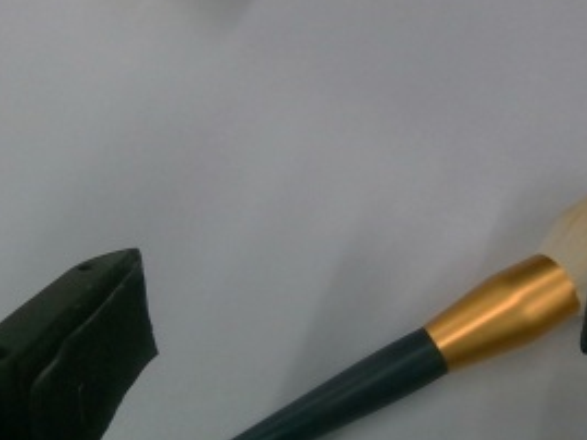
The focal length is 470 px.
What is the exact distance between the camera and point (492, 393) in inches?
6.12

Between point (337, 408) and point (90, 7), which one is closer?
point (337, 408)

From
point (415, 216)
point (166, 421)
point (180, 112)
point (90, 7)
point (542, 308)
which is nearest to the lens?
point (542, 308)

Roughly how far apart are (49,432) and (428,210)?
153mm

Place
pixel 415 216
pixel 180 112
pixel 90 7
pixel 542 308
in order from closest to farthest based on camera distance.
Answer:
pixel 542 308
pixel 415 216
pixel 180 112
pixel 90 7

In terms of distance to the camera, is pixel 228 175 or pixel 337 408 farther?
pixel 228 175

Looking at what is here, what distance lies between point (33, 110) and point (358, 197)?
0.162 metres

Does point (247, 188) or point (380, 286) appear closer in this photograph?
point (380, 286)

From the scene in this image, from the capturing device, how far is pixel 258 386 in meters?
0.166

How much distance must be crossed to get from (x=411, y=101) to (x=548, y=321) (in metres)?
0.111

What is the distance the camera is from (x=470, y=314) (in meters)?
0.147

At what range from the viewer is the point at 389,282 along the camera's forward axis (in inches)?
6.92

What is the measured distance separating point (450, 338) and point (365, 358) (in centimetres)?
2.8

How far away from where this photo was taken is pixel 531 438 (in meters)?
0.148

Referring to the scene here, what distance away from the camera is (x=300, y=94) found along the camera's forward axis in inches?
8.56

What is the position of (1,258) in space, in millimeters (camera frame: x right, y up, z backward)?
(-121, -16, -200)

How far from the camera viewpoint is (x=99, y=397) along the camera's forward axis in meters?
0.075

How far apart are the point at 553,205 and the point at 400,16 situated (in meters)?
0.117

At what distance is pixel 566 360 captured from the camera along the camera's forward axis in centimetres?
15.6

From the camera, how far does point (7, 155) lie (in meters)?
0.222

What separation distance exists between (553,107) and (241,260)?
5.81 inches

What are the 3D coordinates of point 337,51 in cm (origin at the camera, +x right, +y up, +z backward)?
(2.1, 8.0, -22.5)

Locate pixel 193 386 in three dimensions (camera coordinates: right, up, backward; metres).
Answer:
(-0.036, -0.060, -0.169)
